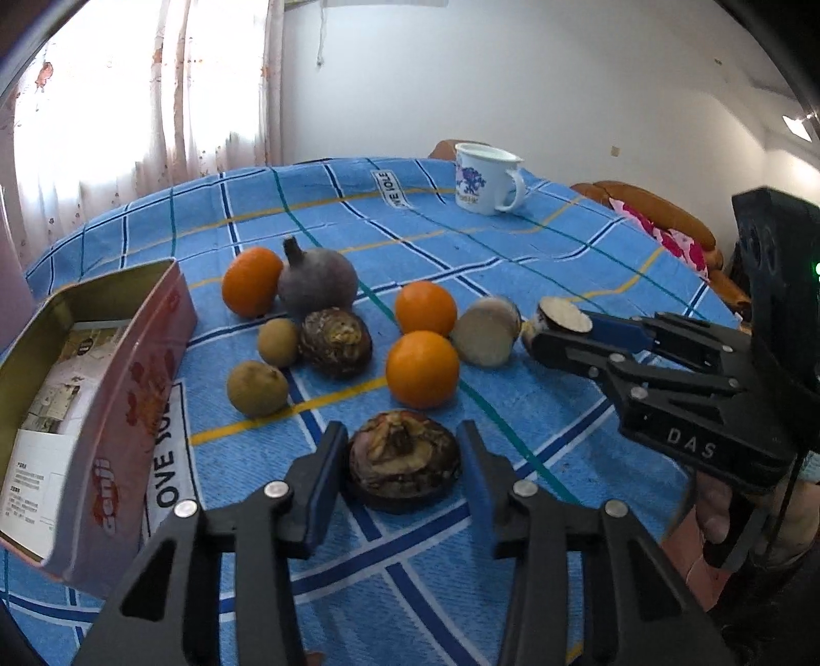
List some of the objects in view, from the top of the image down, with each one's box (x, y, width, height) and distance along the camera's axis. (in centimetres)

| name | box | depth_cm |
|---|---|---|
| white enamel mug | [455, 143, 71, 72] | 37.6 |
| orange fruit | [221, 247, 62, 71] | 17.4 |
| orange fruit | [395, 281, 63, 56] | 17.1 |
| small brown round fruit | [467, 296, 55, 46] | 15.5 |
| small brown round fruit | [450, 309, 66, 59] | 15.9 |
| small brown round fruit | [257, 319, 42, 49] | 15.0 |
| orange fruit | [386, 331, 73, 79] | 13.4 |
| small brown round fruit | [227, 361, 62, 58] | 12.5 |

